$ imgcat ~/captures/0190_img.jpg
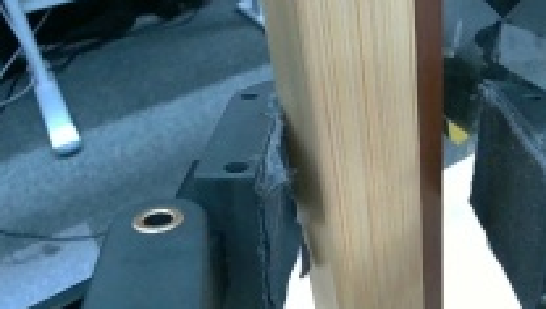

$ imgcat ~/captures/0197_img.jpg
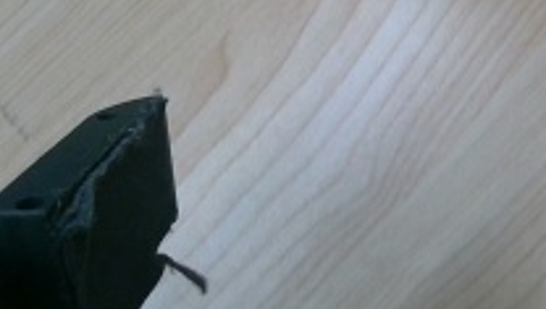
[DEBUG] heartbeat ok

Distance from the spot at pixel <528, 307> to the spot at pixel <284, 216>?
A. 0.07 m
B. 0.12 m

A

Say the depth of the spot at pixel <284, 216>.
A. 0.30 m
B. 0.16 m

B

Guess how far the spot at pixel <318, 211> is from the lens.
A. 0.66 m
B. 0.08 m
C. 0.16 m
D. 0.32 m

C

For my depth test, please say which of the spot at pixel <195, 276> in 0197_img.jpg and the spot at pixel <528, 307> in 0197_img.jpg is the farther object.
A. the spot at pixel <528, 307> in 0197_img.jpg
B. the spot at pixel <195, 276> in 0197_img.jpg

B

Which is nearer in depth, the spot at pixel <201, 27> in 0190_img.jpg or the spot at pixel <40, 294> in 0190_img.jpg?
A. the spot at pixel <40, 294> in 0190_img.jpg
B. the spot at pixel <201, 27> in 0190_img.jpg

A

